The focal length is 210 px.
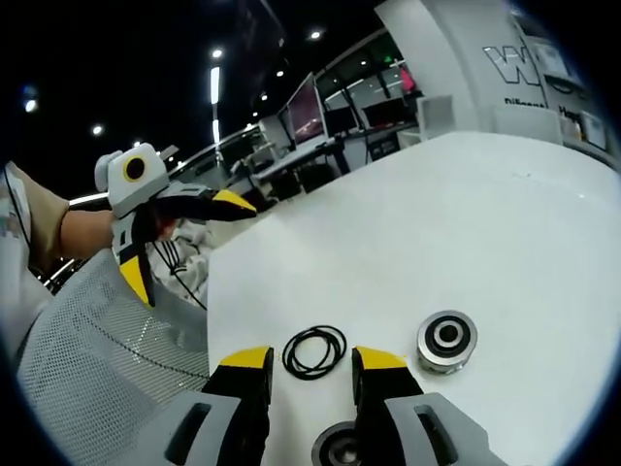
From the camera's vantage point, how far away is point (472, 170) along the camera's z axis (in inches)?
12.45

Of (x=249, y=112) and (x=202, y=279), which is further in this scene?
(x=249, y=112)

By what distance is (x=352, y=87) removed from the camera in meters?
3.08

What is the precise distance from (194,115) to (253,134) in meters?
1.80

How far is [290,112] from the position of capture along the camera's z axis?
2.479 feet

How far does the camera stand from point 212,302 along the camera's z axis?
28.2cm

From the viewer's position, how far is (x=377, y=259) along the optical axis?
0.22 meters

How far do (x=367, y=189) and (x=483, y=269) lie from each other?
0.31 metres

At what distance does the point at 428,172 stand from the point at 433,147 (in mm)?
307

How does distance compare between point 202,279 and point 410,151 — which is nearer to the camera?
point 410,151

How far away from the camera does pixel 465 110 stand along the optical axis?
131.7cm

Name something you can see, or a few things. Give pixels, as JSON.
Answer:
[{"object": "rubber rings", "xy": [315, 352]}]

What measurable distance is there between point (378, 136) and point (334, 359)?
2.10 m

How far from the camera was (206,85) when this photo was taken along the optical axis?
2.13m

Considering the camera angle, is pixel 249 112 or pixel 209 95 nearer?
pixel 209 95

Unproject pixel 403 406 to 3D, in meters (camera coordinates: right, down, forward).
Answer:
(0.029, 0.052, 0.047)

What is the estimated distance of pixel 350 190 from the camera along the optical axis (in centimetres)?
44.7

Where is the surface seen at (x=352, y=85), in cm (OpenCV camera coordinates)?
(76.4, -312.8, 304.0)
